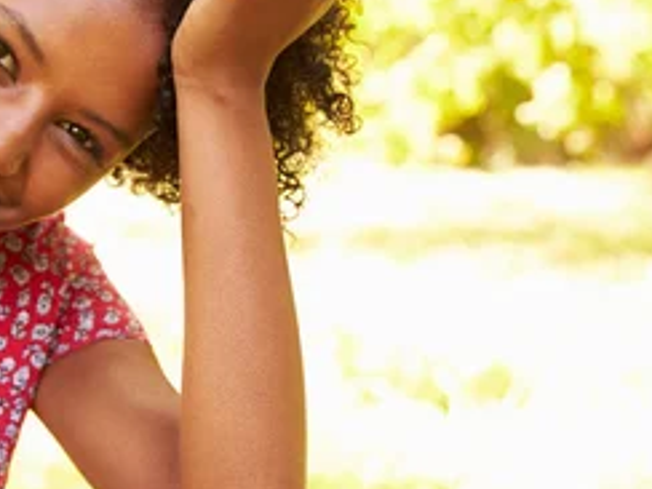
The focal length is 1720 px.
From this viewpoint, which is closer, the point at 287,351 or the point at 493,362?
the point at 287,351

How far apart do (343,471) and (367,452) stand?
5.6 inches

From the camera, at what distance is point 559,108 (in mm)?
8973

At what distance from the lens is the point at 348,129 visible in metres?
2.30

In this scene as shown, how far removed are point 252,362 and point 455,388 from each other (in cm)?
263

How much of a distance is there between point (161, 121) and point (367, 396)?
2728mm

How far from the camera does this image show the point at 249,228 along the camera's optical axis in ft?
6.37

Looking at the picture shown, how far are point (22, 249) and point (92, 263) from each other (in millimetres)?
106

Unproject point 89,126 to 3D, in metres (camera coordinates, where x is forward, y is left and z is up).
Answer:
(1.90, 0.26, 0.13)

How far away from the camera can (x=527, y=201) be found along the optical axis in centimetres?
1180

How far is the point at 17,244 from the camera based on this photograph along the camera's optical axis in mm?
2205

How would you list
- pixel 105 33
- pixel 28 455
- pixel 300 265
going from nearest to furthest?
pixel 105 33, pixel 28 455, pixel 300 265

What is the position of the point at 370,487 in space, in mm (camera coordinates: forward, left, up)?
(3840, -98, -539)

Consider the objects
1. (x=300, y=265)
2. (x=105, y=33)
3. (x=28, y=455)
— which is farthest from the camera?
(x=300, y=265)

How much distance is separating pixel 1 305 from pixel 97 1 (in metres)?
0.49

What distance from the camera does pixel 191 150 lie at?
6.32 feet

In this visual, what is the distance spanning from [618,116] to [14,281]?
273 inches

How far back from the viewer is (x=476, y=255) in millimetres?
7928

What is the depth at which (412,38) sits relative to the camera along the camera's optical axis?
1161 centimetres

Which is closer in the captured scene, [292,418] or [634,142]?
[292,418]

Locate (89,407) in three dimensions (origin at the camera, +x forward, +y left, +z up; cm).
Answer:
(217, 30, -20)

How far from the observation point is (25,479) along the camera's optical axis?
4040 millimetres

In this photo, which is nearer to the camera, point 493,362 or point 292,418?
point 292,418
